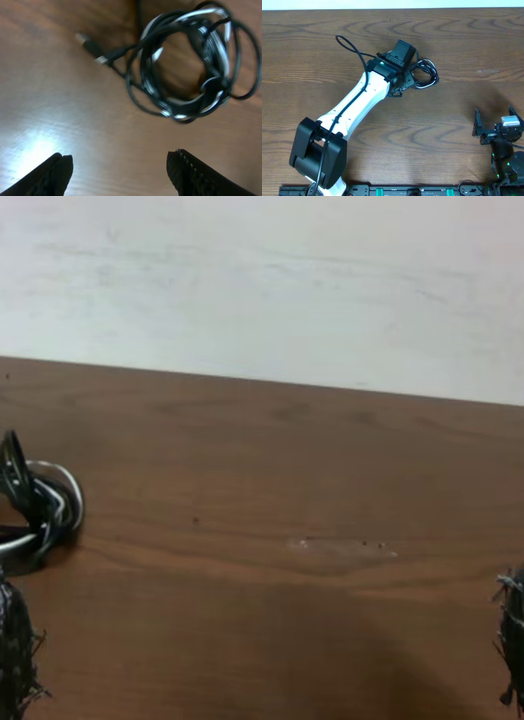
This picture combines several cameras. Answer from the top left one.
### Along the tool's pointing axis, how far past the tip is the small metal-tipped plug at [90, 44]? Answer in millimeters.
105

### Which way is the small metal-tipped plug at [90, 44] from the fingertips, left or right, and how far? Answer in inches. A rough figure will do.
left 1

